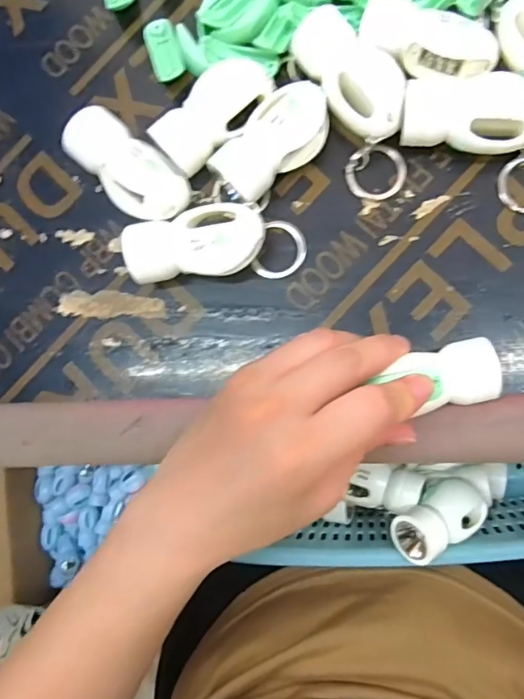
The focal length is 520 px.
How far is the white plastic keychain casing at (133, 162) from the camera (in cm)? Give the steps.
Endpoints: (73, 115), (175, 216)
Physical span ≈ 7.4 cm
Apparent span = √((175 - 73)² + (216 - 115)²) = 144 px
Depth = focal length · physical span / apparent span = 520 · 7.4 / 144 = 26.7 cm
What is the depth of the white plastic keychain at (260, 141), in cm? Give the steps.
Endpoints: (222, 185), (324, 92)
Physical span ≈ 7.0 cm
Apparent span = √((324 - 222)² + (185 - 92)²) = 138 px
Depth = focal length · physical span / apparent span = 520 · 7.0 / 138 = 26.4 cm
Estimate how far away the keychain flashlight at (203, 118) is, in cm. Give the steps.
Endpoints: (258, 63), (166, 156)
Physical span ≈ 6.7 cm
Apparent span = √((258 - 166)² + (156 - 63)²) = 131 px
Depth = focal length · physical span / apparent span = 520 · 6.7 / 131 = 26.6 cm
